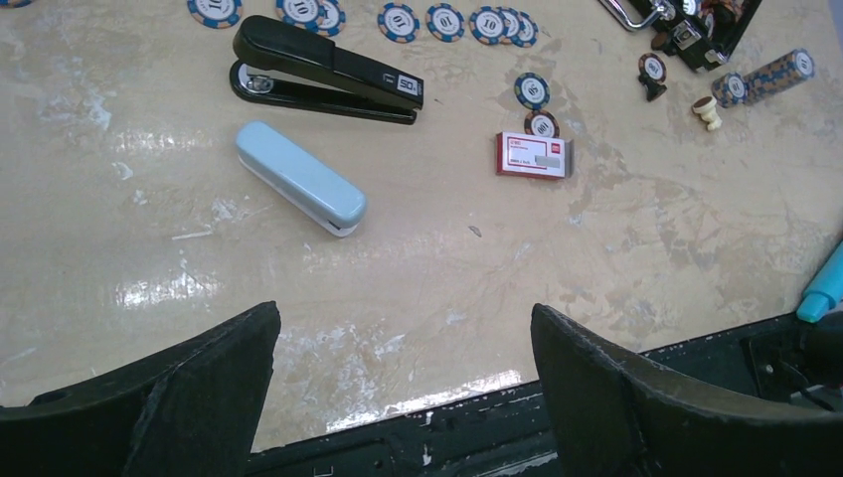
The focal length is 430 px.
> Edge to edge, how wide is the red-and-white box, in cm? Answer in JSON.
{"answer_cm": 4.0}
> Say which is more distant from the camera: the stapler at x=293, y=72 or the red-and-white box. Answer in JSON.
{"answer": "red-and-white box"}
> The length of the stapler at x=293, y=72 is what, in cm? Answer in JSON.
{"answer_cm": 14.0}
